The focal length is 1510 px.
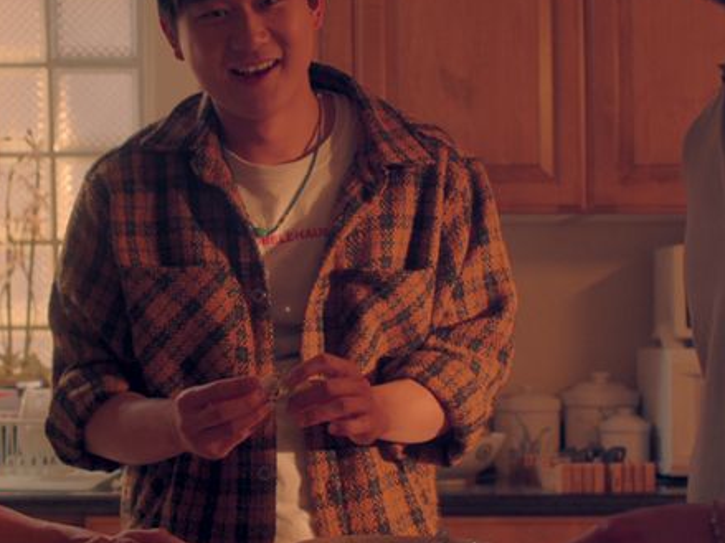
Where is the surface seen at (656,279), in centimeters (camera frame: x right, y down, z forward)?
(71, 2, 369)

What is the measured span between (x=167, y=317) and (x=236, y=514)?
0.27 metres

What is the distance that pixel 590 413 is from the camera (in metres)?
3.51

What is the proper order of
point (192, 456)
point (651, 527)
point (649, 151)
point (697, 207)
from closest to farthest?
point (651, 527), point (697, 207), point (192, 456), point (649, 151)

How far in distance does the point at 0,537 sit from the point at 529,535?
1622mm

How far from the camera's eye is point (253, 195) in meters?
2.07

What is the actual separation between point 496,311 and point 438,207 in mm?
171

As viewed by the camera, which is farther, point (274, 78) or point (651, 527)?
point (274, 78)

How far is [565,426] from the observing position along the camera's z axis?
357cm

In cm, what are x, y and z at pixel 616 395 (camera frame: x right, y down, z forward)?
(59, 29, 352)

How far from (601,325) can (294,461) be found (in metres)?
1.92

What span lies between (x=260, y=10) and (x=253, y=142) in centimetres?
21

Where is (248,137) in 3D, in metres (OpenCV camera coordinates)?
(-0.16, -0.18, 2.07)

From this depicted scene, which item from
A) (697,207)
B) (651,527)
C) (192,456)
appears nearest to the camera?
(651,527)

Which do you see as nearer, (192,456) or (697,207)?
(697,207)

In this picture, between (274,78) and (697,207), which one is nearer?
(697,207)

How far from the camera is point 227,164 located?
2.06m

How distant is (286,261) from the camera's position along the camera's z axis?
6.62ft

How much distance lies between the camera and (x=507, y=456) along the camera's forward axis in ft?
11.4

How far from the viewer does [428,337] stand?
204 cm

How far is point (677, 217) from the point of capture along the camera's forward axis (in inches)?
143

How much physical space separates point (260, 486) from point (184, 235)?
35cm

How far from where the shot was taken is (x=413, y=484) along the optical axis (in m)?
2.05
